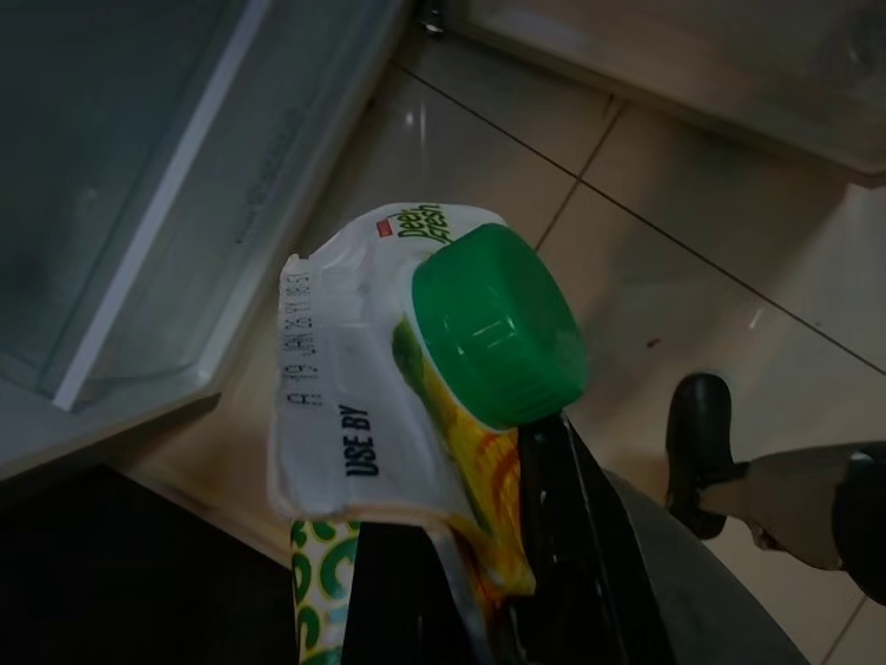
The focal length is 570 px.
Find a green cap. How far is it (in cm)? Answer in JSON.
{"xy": [496, 327], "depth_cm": 6.9}
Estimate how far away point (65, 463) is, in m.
0.367
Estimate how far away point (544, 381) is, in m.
0.070
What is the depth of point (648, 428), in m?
0.691
